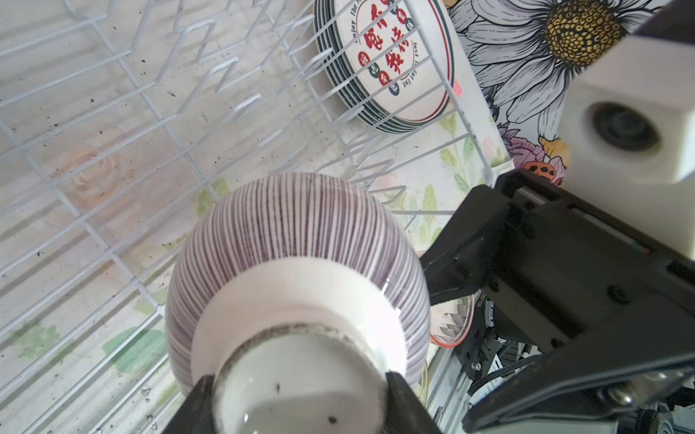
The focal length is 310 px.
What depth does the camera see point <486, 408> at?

12.4 centimetres.

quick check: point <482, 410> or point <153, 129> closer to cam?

Point <482, 410>.

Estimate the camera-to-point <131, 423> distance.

20.1 centimetres.

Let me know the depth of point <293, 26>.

32.9 centimetres.

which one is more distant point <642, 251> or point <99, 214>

Point <99, 214>.

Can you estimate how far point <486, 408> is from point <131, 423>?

22.9 centimetres.

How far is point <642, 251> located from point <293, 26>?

32.7 centimetres.

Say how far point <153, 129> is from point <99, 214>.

7.5 centimetres.

